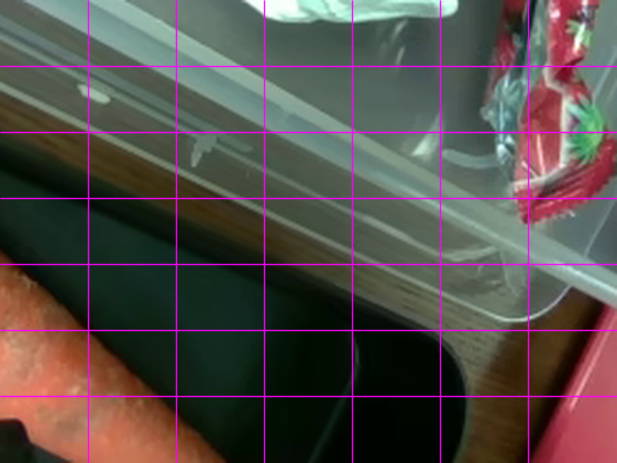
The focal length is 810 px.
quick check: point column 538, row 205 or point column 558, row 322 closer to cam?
point column 538, row 205

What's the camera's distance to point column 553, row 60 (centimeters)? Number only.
20.1

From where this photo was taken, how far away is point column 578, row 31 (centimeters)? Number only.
20.2

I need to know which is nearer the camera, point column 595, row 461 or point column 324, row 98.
point column 324, row 98

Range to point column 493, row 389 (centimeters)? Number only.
25.0

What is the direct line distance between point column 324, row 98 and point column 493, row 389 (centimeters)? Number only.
10.8

